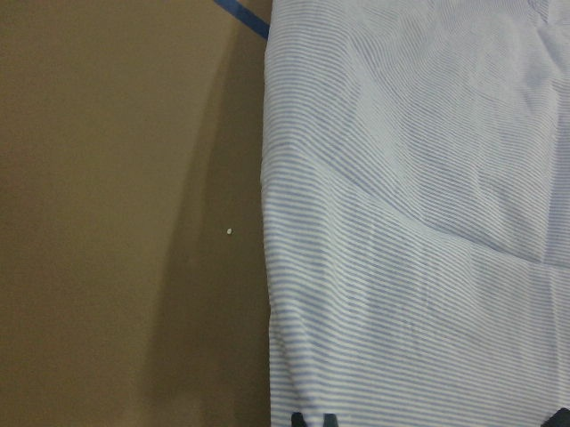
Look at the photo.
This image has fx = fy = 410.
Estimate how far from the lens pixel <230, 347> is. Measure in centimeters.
The depth is 18.0 centimeters.
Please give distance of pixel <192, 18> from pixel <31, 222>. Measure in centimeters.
Just about 12.6 centimeters.
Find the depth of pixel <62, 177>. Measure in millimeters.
I'd say 164 millimeters.
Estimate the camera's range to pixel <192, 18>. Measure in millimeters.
It's about 209 millimeters away.
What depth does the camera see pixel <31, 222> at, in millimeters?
Looks like 155 millimeters.
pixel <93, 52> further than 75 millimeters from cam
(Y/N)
Y
